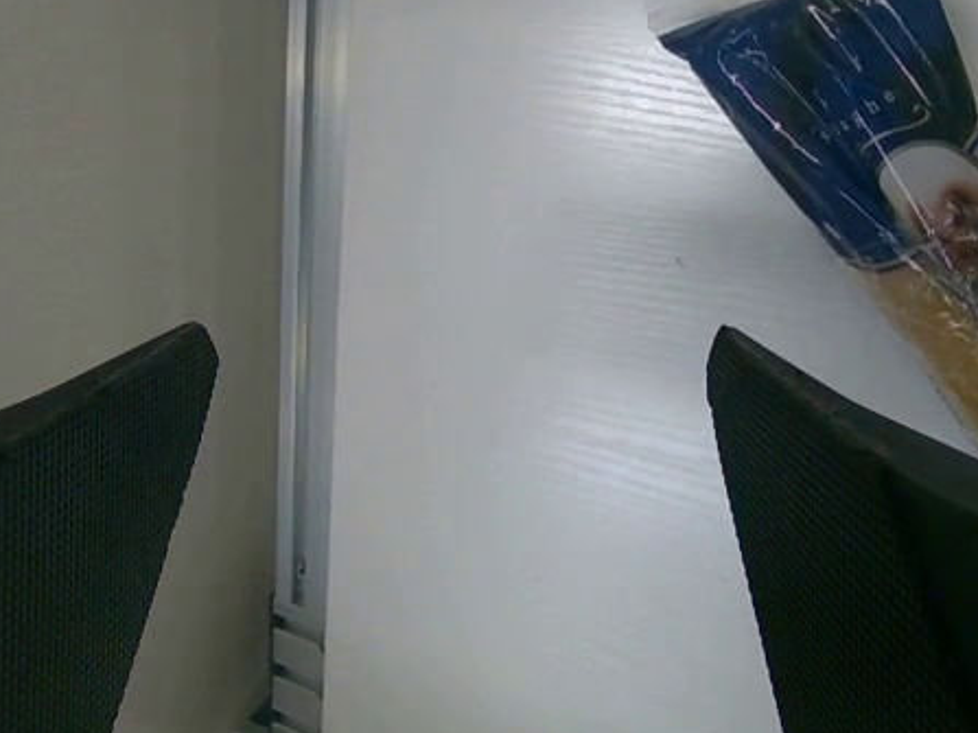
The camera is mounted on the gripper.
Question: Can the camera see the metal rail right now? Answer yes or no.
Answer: Yes.

